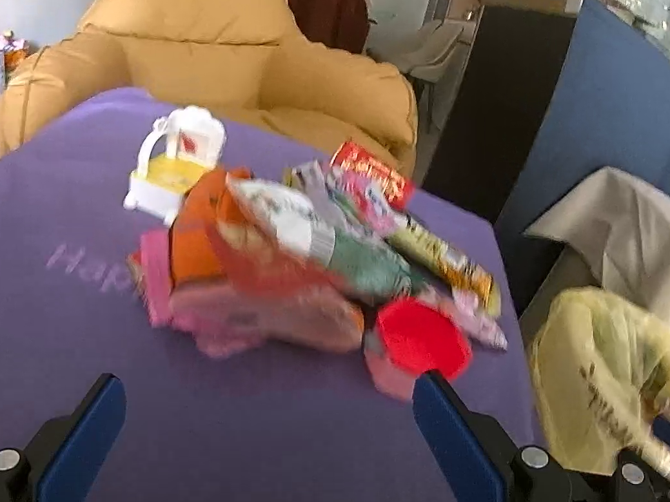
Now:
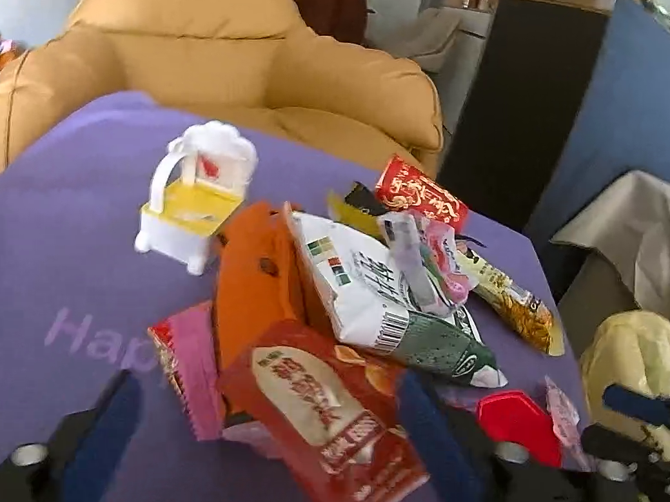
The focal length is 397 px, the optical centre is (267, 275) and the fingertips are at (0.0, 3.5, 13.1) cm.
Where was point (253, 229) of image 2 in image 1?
[212, 186]
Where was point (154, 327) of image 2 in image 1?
[131, 255]
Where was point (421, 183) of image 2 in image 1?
[369, 164]
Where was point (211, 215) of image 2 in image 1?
[185, 178]
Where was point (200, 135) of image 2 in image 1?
[182, 117]
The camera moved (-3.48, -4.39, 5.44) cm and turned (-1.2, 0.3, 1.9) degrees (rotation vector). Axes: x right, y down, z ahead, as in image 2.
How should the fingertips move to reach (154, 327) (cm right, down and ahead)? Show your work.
In image 1: (131, 255)
Lens distortion: small
Corrected for the turn = (131, 255) rotated by (1.2, -0.3, -1.9) degrees = (128, 251)
Disparity in y = 251 − 327 = -76 px
Pixels from centre = 251 − 275 = -24 px
Depth = (focal length × move down − pixels from centre × move ahead) ÷ disparity = (397 × (-4.39) − (-24) × 5.44) ÷ (-76) = (-1742.83 − (-130.56)) ÷ (-76) = -1612.27 ÷ (-76) = 21.2 cm
Right of the camera ≈ -6.2 cm
Down from the camera ≈ 2.9 cm
From the fingertips = (right, down, depth) − fingertips = (-6.2, 2.9, 21.2) − (0.0, 3.5, 13.1) = (-6.2, -0.6, 8.1) cm
Between the fingers? no
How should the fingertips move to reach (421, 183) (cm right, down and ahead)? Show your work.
In image 1: (369, 164)
Lens distortion: too large to triangulate
Estimated depth ≈ 31.0 cm
Right of the camera ≈ 13.0 cm
Down from the camera ≈ -7.7 cm
From the fingertips = (right, down, depth) − fingertips = (13.0, -7.7, 31.0) − (0.0, 3.5, 13.1) = (13.0, -11.2, 17.9) cm
Between the fingers? no
